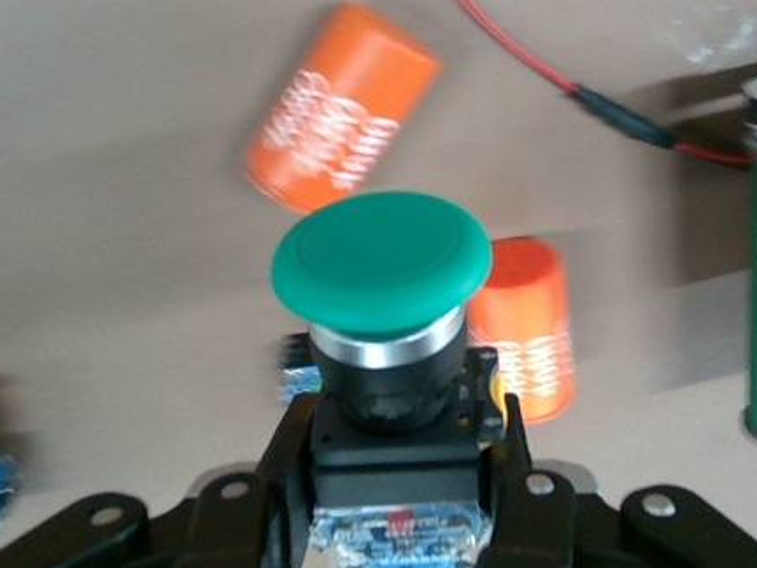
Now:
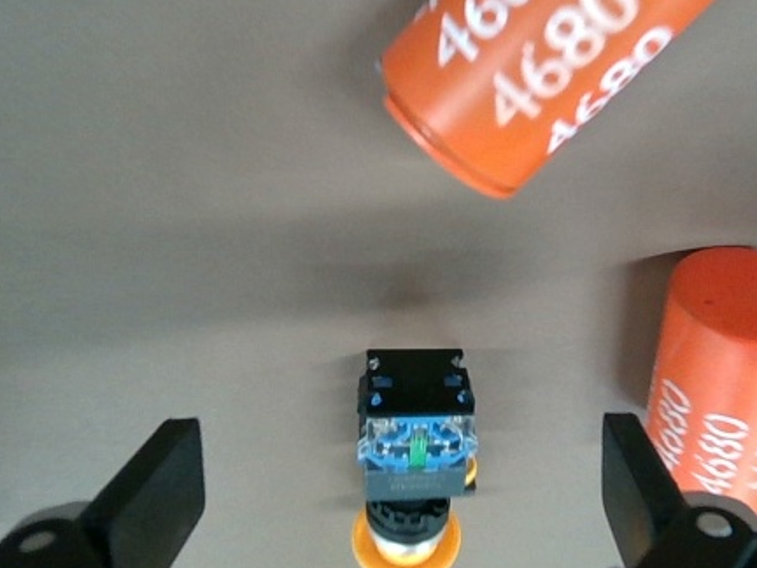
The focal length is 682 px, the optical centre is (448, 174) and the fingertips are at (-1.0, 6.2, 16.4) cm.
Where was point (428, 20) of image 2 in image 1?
[262, 128]
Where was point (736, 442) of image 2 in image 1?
[519, 358]
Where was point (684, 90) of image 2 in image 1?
[442, 143]
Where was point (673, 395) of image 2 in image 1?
[480, 333]
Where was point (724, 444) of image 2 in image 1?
[513, 361]
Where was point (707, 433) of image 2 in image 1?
[502, 355]
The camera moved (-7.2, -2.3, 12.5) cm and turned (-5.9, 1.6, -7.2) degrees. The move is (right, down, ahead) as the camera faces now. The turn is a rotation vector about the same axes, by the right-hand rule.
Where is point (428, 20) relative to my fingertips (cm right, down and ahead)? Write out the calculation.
Same point in image 1: (262, 128)
Lens distortion: small
Corrected for the turn = (262, 128) rotated by (5.9, -1.6, 7.2) degrees = (250, 31)
Disparity in x = 250 - 428 = -178 px
Pixels from centre = 250 - 448 = -198 px
Depth = (focal length * move right - pixels from centre * move ahead) / disparity = (682 * (-7.2) - (-198) * 12.5) / (-178) = (-4910.4 - (-2475)) / (-178) = -2435.4 / (-178) = 13.7 cm
Right of the camera = (x - centre x) * depth / focal length = (428 - 448) * 13.7 / 682 = -0.4 cm
Down from the camera = (y - centre y) * depth / focal length = (20 - 174) * 13.7 / 682 = -3.1 cm
From the fingertips = (right, down, depth) - fingertips = (-0.4, -3.1, 13.7) - (-1.0, 6.2, 16.4) = (0.6, -9.3, -2.7) cm
Between the fingers? no
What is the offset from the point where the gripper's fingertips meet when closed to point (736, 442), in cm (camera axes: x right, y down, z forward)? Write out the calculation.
Same point in image 1: (519, 358)
Lens distortion: small
Corrected for the turn = (519, 358) rotated by (5.9, -1.6, 7.2) degrees = (480, 290)
Disparity in x = 480 - 736 = -256 px
Pixels from centre = 480 - 448 = 32 px
Depth = (focal length * move right - pixels from centre * move ahead) / disparity = (682 * (-7.2) - 32 * 12.5) / (-256) = (-4910.4 - 400) / (-256) = -5310.4 / (-256) = 20.7 cm
Right of the camera = (x - centre x) * depth / focal length = (736 - 448) * 20.7 / 682 = 8.7 cm
Down from the camera = (y - centre y) * depth / focal length = (442 - 174) * 20.7 / 682 = 8.1 cm
From the fingertips = (right, down, depth) - fingertips = (8.7, 8.1, 20.7) - (-1.0, 6.2, 16.4) = (9.7, 1.9, 4.3) cm
Between the fingers? no
